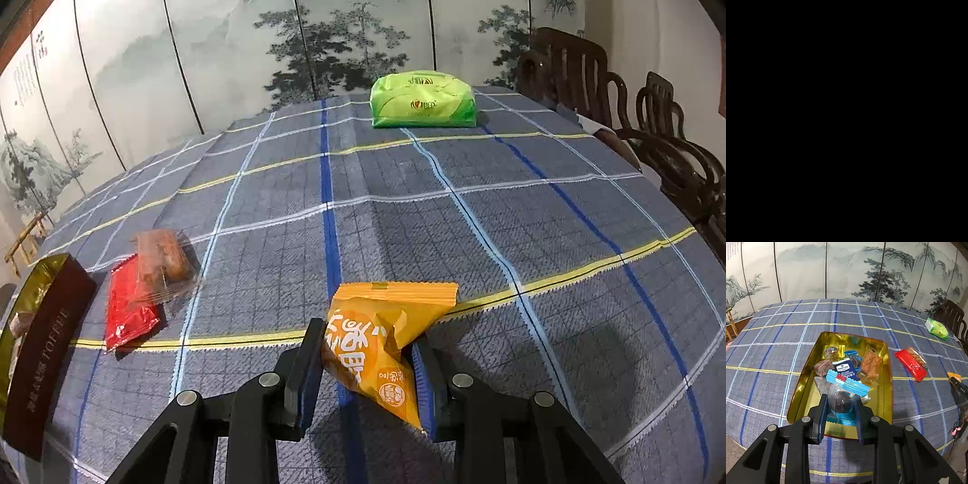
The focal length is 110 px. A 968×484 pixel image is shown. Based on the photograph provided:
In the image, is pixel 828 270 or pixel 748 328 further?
pixel 828 270

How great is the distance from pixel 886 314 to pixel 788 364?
498mm

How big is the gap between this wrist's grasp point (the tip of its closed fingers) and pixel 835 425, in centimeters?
10.5

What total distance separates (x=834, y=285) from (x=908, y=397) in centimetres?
110.8

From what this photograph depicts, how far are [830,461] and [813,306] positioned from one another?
590mm

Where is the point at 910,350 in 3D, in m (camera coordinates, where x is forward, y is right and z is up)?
(0.325, 0.202, 0.042)

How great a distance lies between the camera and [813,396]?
0.230m

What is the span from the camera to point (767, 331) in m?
0.362

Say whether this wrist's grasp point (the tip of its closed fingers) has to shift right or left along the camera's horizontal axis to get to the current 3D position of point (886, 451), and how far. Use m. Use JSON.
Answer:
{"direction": "right", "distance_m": 0.029}

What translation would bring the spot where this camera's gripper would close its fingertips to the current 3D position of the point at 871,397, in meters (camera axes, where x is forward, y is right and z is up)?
(0.111, 0.060, -0.034)

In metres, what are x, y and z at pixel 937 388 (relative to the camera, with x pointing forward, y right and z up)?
(0.270, 0.287, -0.075)

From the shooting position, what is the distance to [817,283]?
34.98 inches

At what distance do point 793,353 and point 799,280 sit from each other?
0.997 m

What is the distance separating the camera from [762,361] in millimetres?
270

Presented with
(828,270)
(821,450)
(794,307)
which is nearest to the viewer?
(821,450)

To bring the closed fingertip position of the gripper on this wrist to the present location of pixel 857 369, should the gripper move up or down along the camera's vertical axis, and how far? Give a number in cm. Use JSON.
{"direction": "up", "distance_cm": 2.6}

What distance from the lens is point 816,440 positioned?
0.059m

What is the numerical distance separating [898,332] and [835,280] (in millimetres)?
868

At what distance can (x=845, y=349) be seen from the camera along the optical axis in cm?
31.6

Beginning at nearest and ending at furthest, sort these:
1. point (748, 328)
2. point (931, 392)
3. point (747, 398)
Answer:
point (747, 398) → point (931, 392) → point (748, 328)

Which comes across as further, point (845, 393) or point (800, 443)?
point (845, 393)

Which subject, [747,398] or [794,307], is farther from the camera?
[794,307]

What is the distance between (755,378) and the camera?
0.234m

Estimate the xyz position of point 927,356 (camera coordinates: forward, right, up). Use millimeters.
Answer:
(353, 300, 27)

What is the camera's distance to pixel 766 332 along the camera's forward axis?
14.09 inches

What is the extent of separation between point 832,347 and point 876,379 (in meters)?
0.134

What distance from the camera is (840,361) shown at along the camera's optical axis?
27.3cm
